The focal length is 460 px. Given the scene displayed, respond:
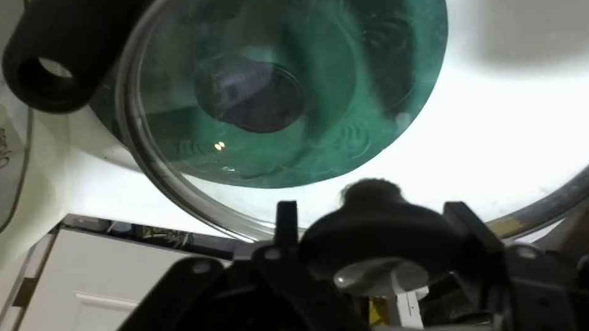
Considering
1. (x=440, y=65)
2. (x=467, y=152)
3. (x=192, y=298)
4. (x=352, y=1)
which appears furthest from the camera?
(x=467, y=152)

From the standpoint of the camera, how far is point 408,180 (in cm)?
38.1

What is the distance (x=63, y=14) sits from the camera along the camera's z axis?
0.139m

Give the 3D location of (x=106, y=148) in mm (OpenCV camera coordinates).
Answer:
(-146, -13, 353)

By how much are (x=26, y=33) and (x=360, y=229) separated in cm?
11.9

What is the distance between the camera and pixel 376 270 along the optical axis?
0.150m

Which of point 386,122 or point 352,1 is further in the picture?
point 386,122

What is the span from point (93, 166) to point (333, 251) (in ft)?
0.927

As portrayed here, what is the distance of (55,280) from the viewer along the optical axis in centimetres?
147.0

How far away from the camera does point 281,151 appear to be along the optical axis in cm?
31.9

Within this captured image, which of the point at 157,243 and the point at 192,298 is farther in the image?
the point at 157,243

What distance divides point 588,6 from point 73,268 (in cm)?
160.8

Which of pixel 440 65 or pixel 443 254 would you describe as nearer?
pixel 443 254

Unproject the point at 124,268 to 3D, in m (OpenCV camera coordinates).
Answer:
(-0.600, 0.363, 1.597)

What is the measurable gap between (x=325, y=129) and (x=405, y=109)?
0.188ft

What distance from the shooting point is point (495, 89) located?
12.60 inches

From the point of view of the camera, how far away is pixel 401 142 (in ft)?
1.147

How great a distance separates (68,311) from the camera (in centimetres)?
143.6

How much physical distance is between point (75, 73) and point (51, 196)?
0.251 metres

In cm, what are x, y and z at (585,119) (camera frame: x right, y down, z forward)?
(19.9, -3.2, 31.6)

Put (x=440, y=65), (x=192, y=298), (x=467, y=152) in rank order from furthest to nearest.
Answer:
(x=467, y=152)
(x=440, y=65)
(x=192, y=298)

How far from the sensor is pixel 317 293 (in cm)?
9.8
